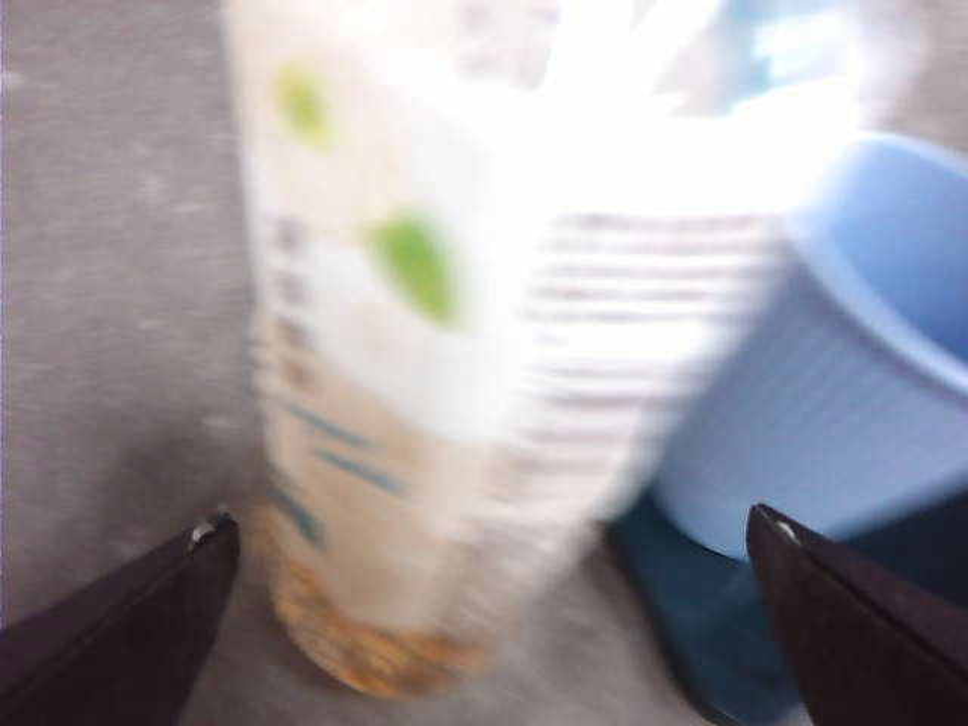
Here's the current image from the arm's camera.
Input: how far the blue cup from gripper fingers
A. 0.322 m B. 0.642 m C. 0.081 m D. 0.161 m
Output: C
